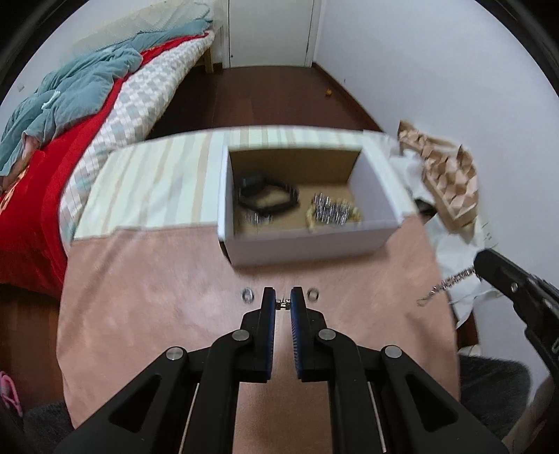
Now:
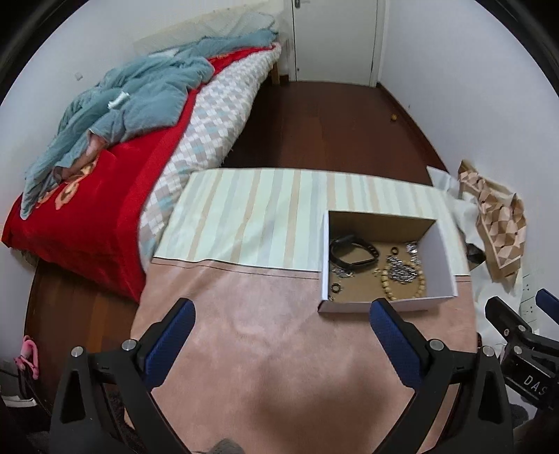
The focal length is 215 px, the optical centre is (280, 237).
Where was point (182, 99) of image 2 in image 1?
[107, 87]
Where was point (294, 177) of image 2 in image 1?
[206, 136]
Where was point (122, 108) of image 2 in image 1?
[53, 106]
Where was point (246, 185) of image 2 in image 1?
[157, 153]
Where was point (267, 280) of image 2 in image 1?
[174, 238]
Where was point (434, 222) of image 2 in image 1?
[360, 153]
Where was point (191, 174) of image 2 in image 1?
[109, 154]
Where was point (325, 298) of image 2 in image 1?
[223, 235]
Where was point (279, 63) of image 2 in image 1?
[212, 51]
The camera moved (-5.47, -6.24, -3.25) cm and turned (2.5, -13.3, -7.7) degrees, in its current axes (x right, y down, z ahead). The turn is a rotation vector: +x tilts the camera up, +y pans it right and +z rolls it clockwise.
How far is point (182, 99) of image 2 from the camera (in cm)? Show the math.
Match in image 1: (107, 87)
Lens distortion: too large to triangulate
Estimated depth ≈ 51.6 cm
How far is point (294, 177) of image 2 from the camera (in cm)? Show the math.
Match in image 1: (206, 136)
Lens distortion: too large to triangulate
Estimated depth ≈ 40.8 cm
